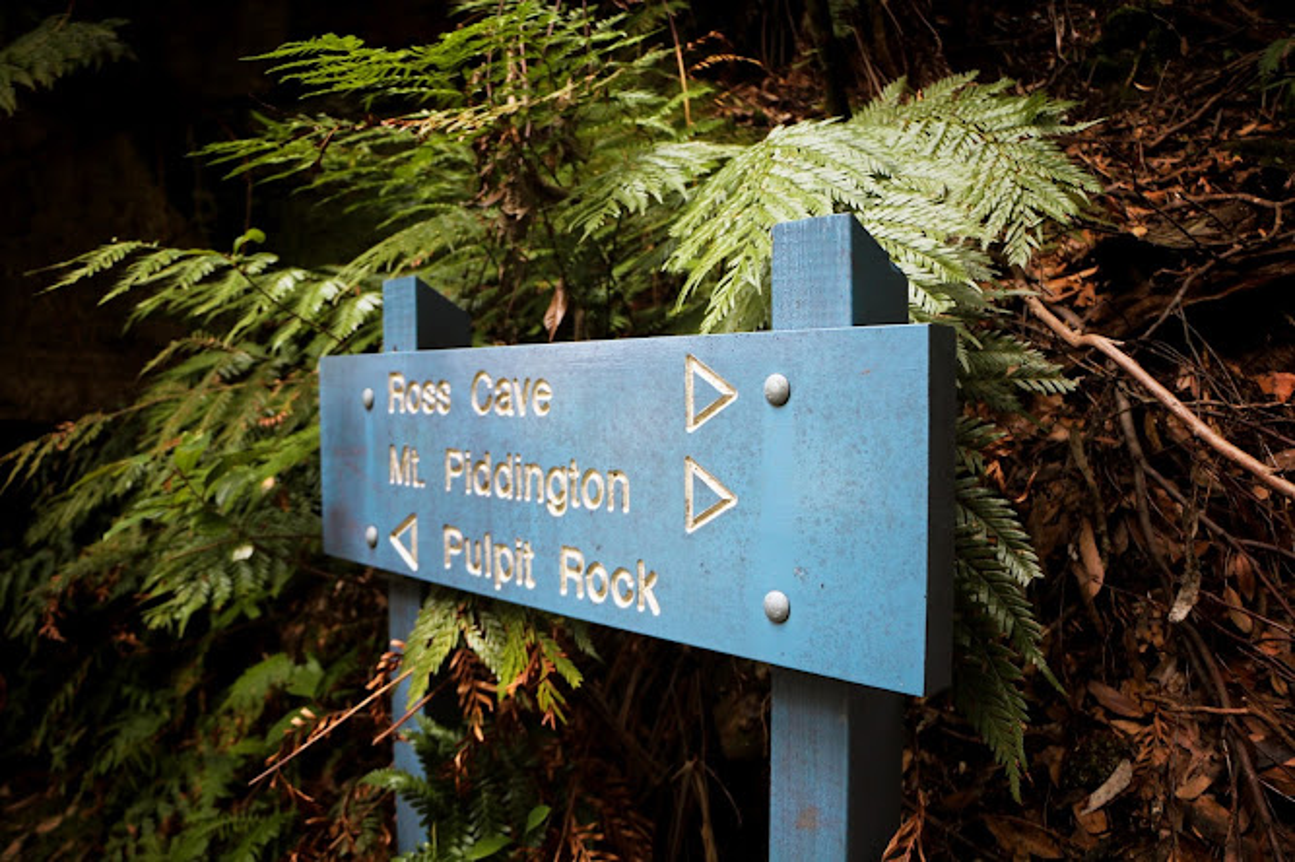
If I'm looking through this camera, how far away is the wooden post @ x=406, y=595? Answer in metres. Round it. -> 1.4 m
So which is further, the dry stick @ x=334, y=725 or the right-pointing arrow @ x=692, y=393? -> the dry stick
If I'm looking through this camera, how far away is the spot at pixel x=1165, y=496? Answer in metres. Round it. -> 1.4 m
